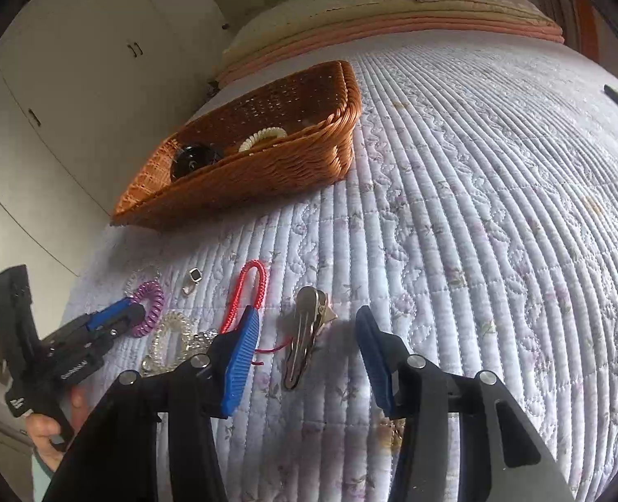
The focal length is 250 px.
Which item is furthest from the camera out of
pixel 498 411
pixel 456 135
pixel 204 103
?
pixel 204 103

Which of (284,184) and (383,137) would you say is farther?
(383,137)

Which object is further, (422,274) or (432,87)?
(432,87)

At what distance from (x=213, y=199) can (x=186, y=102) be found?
179.7 centimetres

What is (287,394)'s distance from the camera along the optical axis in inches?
4.45

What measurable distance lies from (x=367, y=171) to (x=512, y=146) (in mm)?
135

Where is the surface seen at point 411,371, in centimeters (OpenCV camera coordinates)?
(3.4, 4.0, 7.2)

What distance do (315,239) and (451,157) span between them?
12.6 centimetres

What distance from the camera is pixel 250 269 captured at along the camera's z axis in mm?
174

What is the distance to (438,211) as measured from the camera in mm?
143

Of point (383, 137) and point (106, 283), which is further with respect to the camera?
point (106, 283)

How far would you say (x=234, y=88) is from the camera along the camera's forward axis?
2.419ft

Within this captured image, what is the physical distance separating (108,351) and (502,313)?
323mm

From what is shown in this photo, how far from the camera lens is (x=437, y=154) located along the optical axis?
173 mm

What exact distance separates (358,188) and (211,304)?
5.36 inches

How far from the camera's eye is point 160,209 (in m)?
0.200

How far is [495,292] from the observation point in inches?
3.99

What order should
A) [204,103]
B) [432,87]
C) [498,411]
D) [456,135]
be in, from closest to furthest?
[498,411]
[456,135]
[432,87]
[204,103]

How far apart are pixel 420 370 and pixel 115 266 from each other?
1.217 ft

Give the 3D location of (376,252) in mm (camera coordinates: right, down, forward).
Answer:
(40, 1, 145)

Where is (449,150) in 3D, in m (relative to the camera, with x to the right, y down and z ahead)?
(0.114, -0.083, 0.172)

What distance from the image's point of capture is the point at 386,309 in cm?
12.2

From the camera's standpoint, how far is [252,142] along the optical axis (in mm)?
246
